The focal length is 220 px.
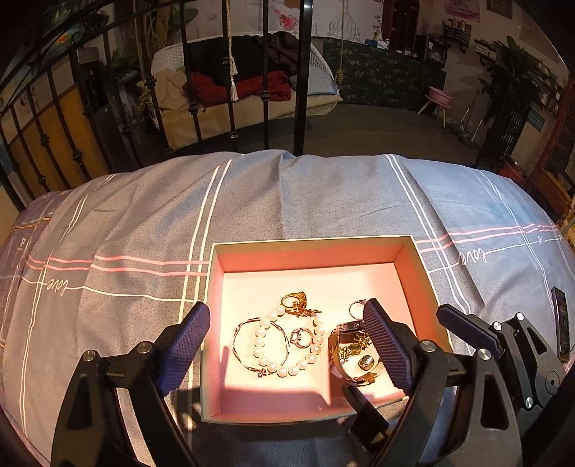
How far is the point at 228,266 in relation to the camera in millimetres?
215

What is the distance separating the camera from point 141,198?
276mm

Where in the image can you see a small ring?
[355,307]

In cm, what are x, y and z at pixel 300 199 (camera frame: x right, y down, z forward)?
(1.8, -5.6, 28.8)

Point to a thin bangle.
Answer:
(239, 345)

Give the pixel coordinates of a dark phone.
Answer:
[561,323]

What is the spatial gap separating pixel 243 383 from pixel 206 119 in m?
1.123

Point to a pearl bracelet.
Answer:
[287, 341]

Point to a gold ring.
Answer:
[294,301]

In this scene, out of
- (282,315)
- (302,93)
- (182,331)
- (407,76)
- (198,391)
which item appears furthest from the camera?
(407,76)

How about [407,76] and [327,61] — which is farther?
[407,76]

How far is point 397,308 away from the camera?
0.665 feet

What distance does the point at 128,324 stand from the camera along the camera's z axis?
0.169 meters

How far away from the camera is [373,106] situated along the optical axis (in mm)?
1991

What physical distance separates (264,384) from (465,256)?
0.292m

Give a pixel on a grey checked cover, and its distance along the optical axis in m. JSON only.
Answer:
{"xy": [143, 222], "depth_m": 0.234}

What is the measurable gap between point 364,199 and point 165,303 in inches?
10.99

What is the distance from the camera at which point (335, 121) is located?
1.620 m

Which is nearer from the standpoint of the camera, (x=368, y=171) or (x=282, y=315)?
(x=282, y=315)

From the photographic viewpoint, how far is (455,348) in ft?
0.533

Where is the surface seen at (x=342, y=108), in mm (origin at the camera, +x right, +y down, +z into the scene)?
(543, -1316, 1845)

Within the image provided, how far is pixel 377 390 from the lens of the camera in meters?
0.154

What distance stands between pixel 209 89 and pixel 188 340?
3.992ft
